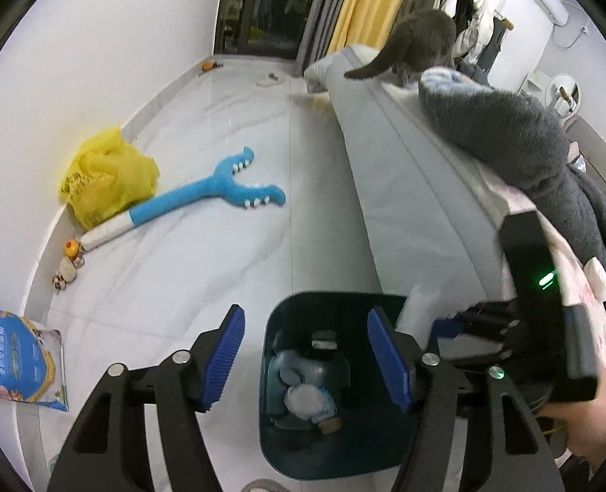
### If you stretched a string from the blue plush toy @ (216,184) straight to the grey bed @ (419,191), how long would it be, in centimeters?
Around 54.3 centimeters

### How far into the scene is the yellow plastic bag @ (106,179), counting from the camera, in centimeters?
Around 47.3 centimeters

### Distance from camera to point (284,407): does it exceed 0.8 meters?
No

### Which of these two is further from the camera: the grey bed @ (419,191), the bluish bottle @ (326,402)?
The bluish bottle

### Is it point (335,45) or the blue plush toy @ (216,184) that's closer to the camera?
The blue plush toy @ (216,184)

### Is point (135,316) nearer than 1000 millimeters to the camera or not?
Yes

